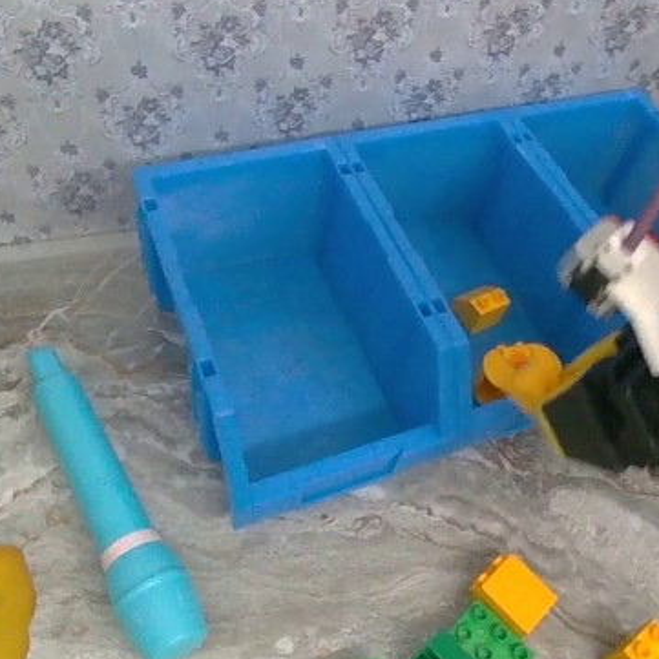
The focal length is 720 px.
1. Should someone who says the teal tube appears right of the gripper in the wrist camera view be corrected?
yes
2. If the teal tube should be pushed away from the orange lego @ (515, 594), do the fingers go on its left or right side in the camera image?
right
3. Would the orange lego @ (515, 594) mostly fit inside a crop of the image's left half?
no
